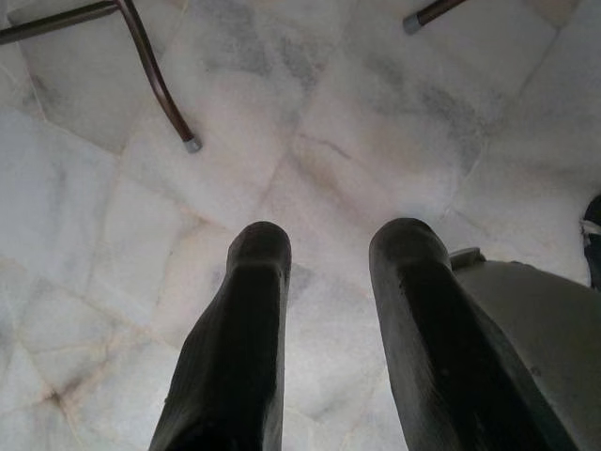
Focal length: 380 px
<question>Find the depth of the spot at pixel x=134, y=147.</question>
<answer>26.5 inches</answer>
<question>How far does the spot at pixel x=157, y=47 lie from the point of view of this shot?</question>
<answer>25.5 inches</answer>
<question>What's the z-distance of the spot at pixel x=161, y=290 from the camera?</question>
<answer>27.1 inches</answer>
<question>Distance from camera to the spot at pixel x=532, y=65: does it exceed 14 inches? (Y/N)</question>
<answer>Y</answer>
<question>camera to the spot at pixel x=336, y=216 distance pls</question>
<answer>24.5 inches</answer>
